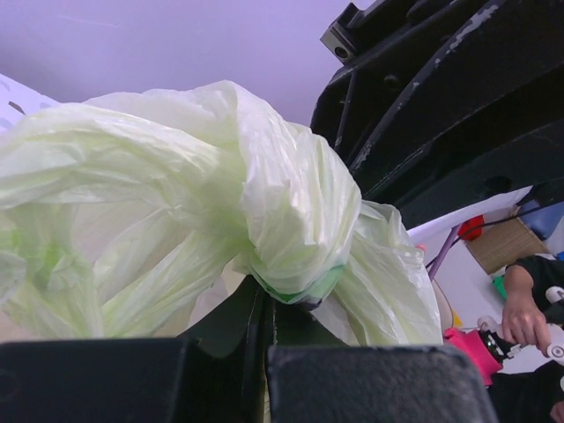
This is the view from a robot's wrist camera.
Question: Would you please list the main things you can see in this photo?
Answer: Plastic bag, black gripper, person's hands, brown box

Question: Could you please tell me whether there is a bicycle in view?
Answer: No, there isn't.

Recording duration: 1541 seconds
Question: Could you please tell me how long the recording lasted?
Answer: 1541 seconds

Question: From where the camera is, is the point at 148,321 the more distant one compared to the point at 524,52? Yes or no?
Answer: Yes.

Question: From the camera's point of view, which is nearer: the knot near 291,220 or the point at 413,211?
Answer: The knot near 291,220.

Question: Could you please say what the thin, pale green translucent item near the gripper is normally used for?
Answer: It is normally used for holding or carrying things.

